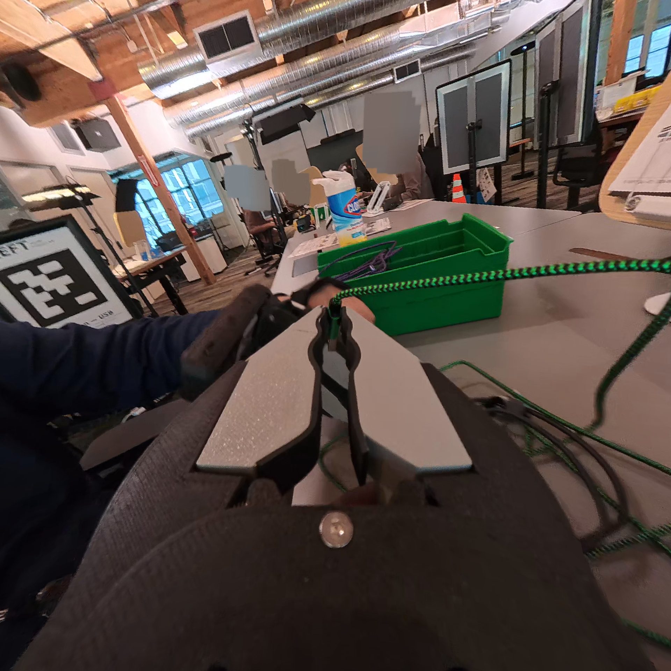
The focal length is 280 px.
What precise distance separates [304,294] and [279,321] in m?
0.034

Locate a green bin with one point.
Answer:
[428,287]

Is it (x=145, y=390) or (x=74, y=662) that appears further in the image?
(x=145, y=390)

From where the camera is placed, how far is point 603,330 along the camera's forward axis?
0.302m

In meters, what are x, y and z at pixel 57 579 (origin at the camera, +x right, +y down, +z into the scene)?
(-0.243, 0.214, 0.246)

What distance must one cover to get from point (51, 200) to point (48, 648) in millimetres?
2225

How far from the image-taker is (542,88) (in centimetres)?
80.6

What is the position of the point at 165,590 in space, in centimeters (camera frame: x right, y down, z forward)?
(-2.6, 3.8, 4.2)

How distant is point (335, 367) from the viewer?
232mm

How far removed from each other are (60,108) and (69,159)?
712 millimetres

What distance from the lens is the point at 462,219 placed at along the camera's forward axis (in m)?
0.497

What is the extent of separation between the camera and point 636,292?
340 millimetres

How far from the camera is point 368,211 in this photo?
5.235 ft

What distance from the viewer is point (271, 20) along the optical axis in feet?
10.937

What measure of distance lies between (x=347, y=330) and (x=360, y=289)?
2.0 centimetres

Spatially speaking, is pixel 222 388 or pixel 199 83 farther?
pixel 199 83

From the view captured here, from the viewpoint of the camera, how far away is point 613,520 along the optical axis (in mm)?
167

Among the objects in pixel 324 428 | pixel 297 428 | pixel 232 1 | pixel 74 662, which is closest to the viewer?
pixel 74 662
